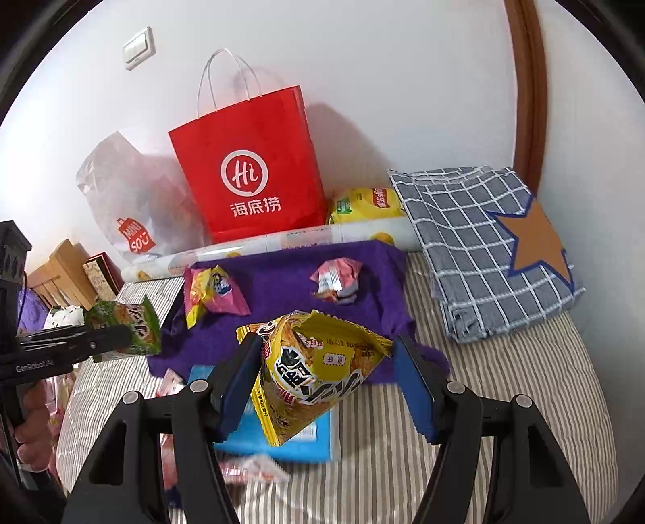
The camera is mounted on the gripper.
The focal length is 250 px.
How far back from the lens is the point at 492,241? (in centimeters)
31.6 cm.
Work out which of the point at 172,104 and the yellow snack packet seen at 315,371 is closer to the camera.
The yellow snack packet seen at 315,371.
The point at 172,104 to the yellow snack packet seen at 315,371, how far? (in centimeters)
56.6 cm.
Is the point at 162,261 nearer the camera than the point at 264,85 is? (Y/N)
N.
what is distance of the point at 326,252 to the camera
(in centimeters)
38.1 cm.
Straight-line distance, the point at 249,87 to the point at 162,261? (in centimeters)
38.1 cm.
